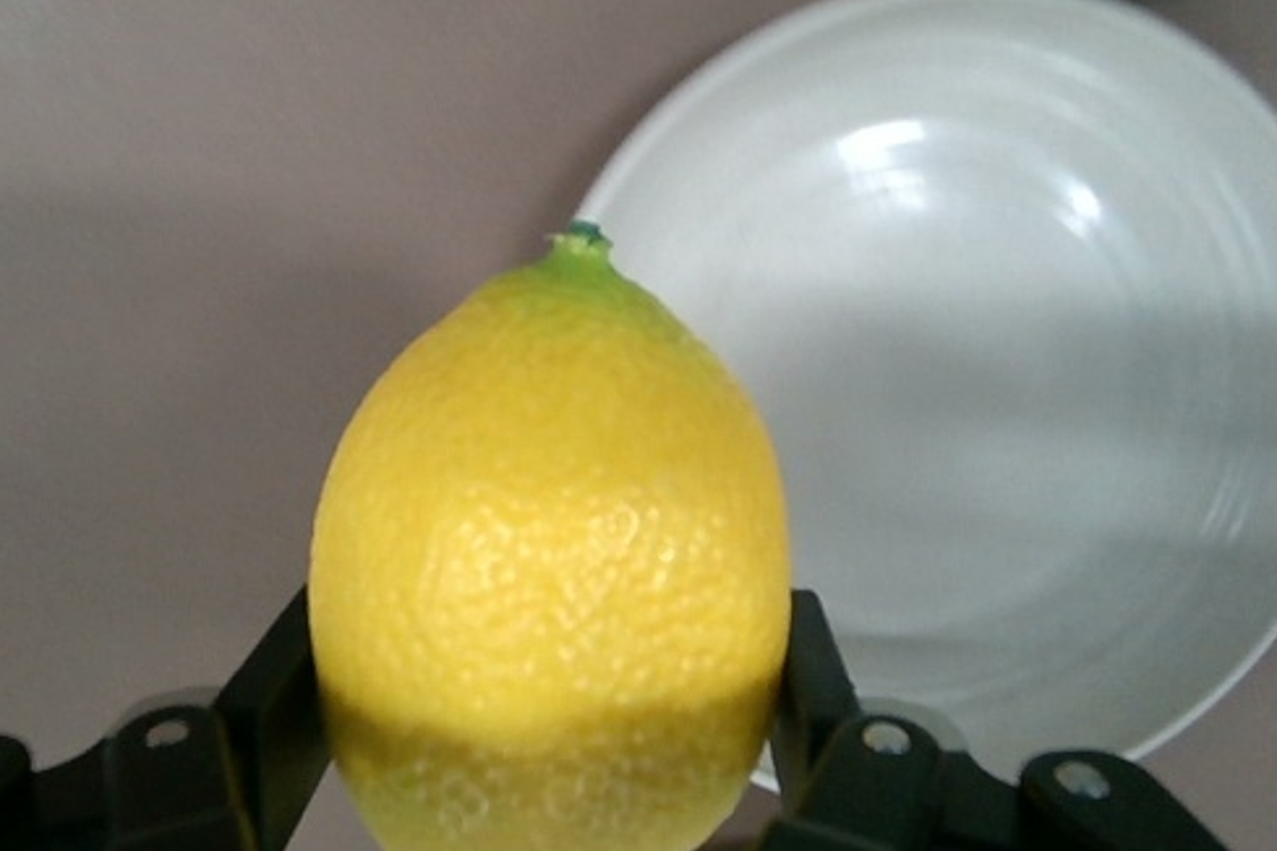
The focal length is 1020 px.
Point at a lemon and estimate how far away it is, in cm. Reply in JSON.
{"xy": [547, 588], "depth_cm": 11.6}
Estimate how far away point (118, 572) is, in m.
0.246
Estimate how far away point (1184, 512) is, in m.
0.253
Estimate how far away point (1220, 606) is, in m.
0.247
